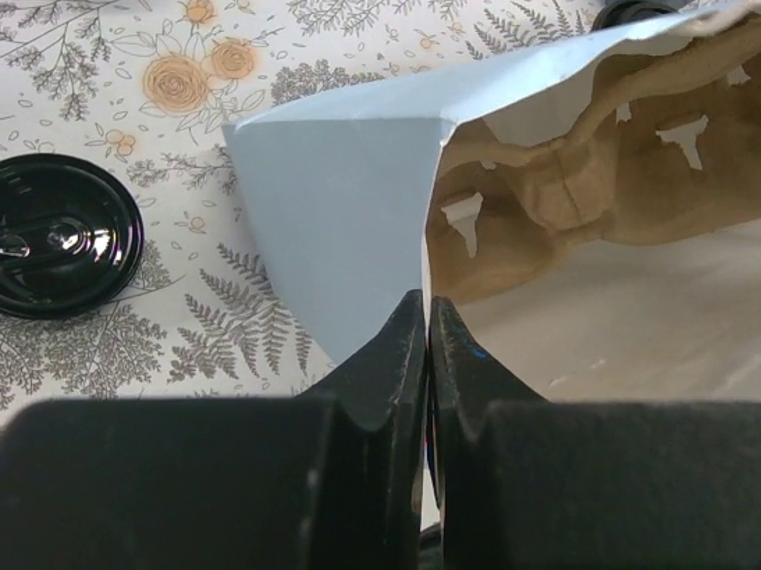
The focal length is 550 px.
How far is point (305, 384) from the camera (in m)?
0.362
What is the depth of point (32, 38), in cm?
32.8
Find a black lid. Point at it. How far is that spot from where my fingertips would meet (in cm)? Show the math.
Where the fingertips would meet: pixel (429, 307), depth ≈ 14.9 cm
Black lid: pixel (73, 237), depth ≈ 30.3 cm
Forward = object depth - fingertip depth = 30.3 - 14.9 = 15.4 cm
Right of the fingertips ≈ -20.1 cm
Down from the fingertips ≈ -2.0 cm
Straight-line distance = sqrt(forward^2 + right^2 + down^2) = sqrt(15.4^2 + (-20.1)^2 + (-2.0)^2) = 25.4 cm
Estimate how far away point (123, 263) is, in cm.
30.4
